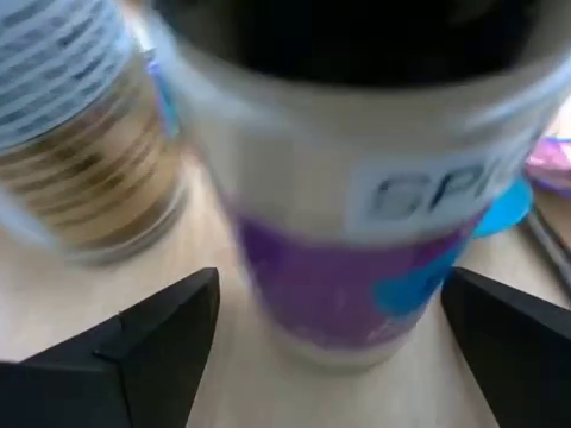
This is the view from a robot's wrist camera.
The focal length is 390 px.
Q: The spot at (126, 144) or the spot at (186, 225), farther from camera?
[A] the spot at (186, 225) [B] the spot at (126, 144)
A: A
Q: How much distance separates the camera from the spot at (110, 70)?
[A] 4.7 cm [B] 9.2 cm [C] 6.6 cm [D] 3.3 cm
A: B
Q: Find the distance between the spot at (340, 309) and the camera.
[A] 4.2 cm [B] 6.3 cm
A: B
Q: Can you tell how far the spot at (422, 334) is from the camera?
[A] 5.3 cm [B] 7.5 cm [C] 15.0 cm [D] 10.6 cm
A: D
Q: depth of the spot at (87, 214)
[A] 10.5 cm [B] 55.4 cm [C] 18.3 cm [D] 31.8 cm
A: A
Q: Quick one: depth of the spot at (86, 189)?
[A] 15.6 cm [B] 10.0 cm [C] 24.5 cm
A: B
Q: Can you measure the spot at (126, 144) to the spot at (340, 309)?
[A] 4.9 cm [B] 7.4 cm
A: B
